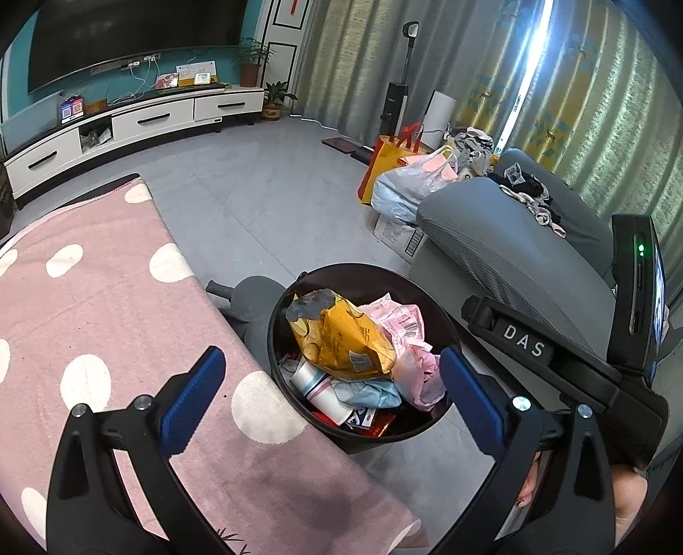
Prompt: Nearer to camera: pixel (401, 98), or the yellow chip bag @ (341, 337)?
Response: yellow chip bag @ (341, 337)

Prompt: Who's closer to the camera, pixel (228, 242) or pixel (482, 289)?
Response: pixel (482, 289)

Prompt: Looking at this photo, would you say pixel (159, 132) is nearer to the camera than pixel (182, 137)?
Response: Yes.

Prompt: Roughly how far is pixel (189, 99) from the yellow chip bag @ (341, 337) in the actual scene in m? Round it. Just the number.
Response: 1.92

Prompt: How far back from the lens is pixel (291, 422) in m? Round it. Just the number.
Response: 0.20

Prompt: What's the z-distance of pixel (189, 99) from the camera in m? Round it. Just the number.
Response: 1.30

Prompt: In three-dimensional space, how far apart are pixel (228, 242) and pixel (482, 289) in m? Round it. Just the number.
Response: 0.85

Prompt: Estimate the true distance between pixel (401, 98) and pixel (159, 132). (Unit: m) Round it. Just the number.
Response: 1.64

